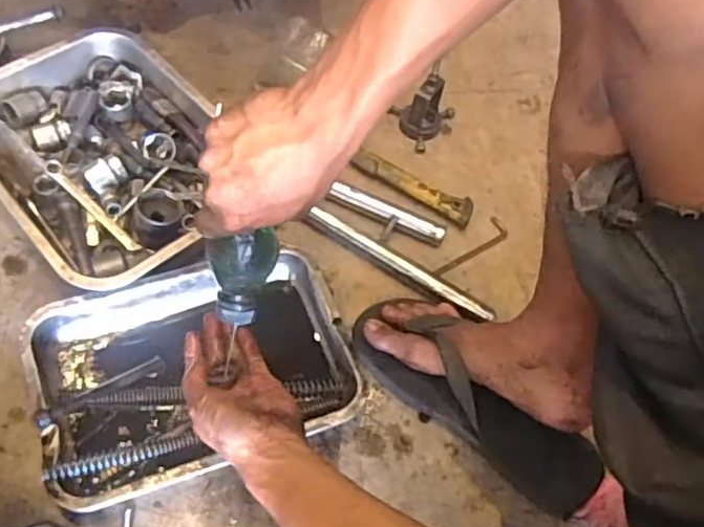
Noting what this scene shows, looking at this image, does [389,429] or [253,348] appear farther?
[389,429]

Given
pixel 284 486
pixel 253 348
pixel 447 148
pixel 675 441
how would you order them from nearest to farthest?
pixel 675 441 → pixel 284 486 → pixel 253 348 → pixel 447 148

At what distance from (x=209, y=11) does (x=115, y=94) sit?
248mm

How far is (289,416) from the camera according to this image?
0.502m

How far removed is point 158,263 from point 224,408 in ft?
0.780

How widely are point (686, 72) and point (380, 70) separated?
5.61 inches

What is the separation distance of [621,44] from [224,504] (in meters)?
0.504

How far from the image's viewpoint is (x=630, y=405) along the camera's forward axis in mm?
392

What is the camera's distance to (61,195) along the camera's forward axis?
2.413 ft

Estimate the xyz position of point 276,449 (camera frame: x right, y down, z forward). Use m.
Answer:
(-0.055, 0.136, 0.469)

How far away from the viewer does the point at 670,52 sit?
0.289m

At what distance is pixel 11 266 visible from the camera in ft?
2.356

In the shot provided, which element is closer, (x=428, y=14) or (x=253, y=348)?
(x=428, y=14)

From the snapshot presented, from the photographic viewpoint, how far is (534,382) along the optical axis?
59.7cm

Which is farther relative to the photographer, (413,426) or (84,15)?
(84,15)

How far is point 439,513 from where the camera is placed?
63.2 cm

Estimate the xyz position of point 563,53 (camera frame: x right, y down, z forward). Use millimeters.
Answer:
(112, -112, 362)

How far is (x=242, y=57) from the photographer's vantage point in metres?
0.944

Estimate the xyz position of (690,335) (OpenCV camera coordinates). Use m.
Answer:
(0.174, 0.038, 0.350)

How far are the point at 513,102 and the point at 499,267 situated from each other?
291 mm

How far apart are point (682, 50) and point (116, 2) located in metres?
0.923

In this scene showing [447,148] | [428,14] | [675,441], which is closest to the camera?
[428,14]

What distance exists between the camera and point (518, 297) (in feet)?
2.522
